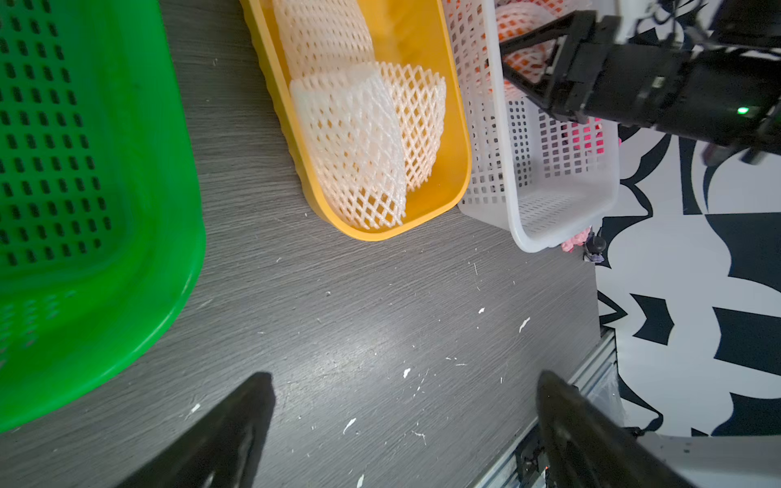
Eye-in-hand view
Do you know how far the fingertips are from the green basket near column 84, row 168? It's 21.8 cm.
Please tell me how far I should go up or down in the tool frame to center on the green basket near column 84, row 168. Shift 4.8 cm up.
